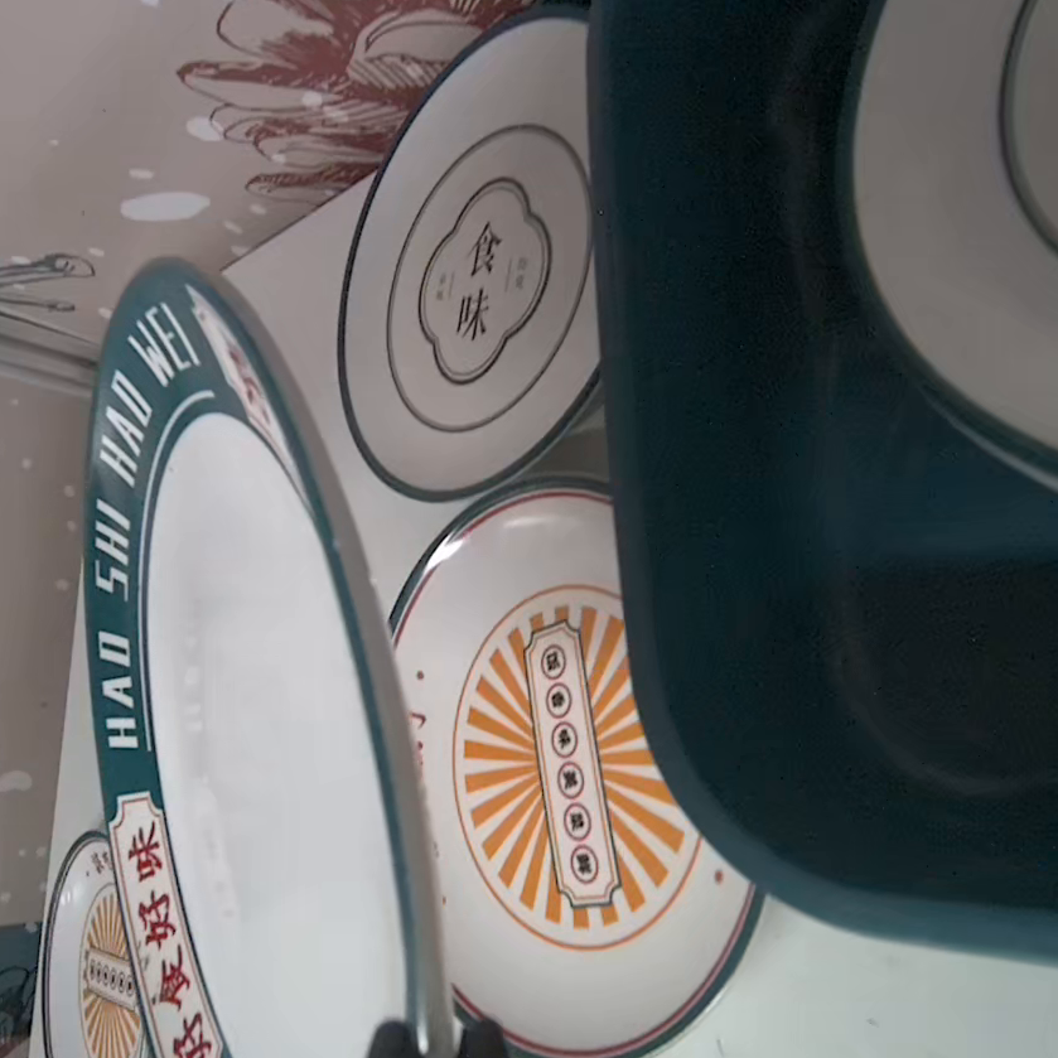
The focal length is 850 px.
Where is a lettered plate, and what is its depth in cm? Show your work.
Location: (598, 912)
Edges: (448, 529), (646, 1052)
Apparent size = √((646 - 448)² + (1052 - 529)²) = 559 px
Real size ≈ 17.8 cm
Depth = focal length · real size / apparent size = 850 · 17.8 / 559 = 27.1 cm
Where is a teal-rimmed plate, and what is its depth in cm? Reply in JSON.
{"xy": [245, 691], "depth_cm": 17.6}
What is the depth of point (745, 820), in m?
0.171
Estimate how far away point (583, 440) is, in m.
0.309
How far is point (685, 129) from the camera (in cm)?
23.0
